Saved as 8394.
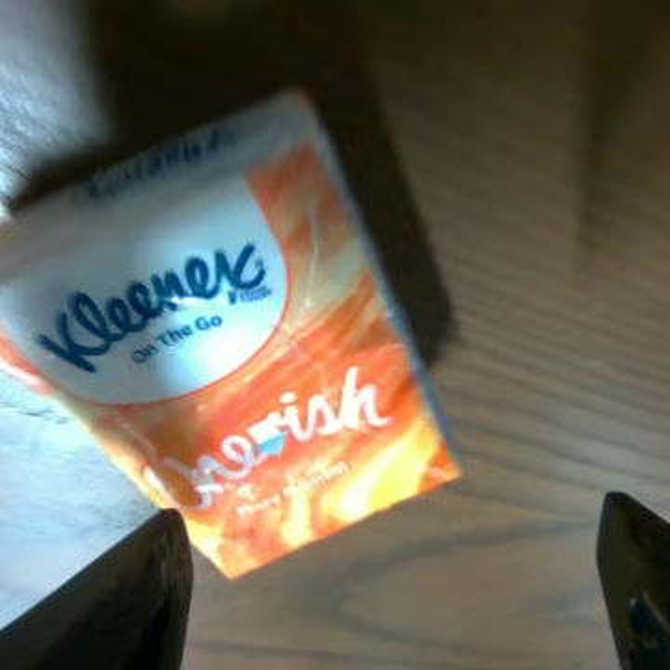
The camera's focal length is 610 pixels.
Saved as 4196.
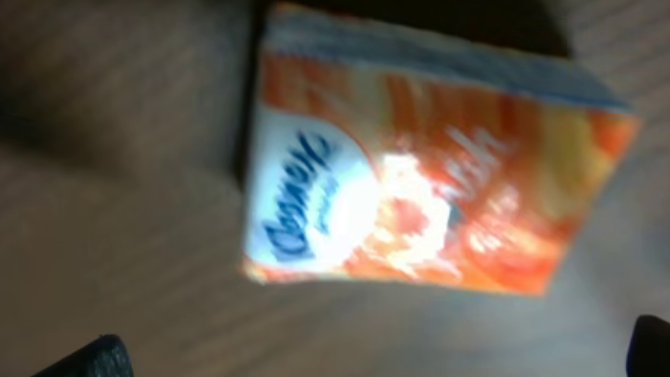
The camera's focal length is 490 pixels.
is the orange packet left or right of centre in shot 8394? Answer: left
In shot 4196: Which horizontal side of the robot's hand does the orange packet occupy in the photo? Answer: right
